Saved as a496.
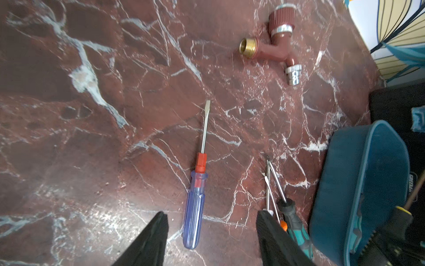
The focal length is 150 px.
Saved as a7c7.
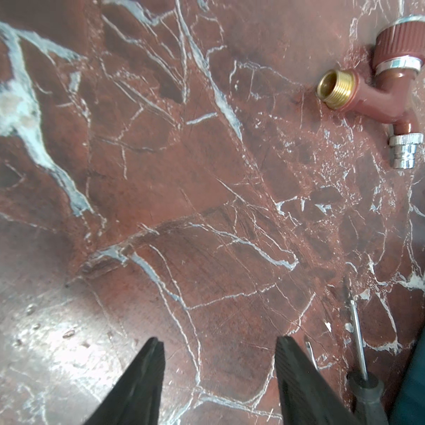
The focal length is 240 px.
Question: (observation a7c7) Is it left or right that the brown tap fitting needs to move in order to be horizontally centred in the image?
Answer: Left

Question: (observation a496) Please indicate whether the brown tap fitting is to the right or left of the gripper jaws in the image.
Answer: Right

